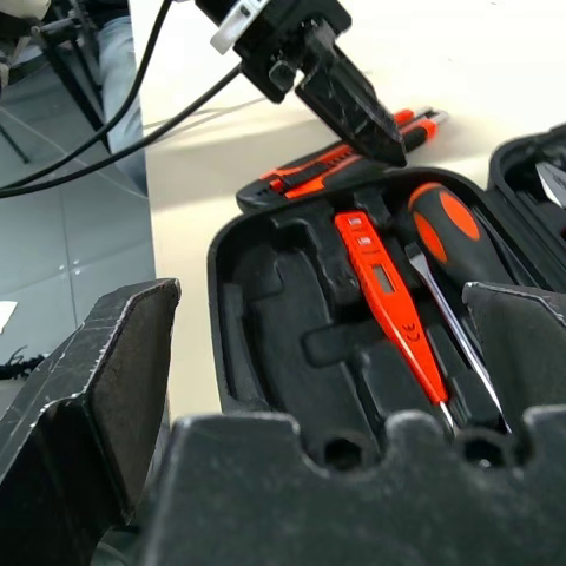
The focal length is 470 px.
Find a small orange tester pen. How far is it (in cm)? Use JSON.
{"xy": [387, 295], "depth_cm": 20.6}
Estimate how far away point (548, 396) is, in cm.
7.3
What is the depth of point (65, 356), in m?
0.063
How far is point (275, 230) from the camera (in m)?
0.240
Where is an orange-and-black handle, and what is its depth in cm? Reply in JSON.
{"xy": [451, 230], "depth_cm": 21.5}
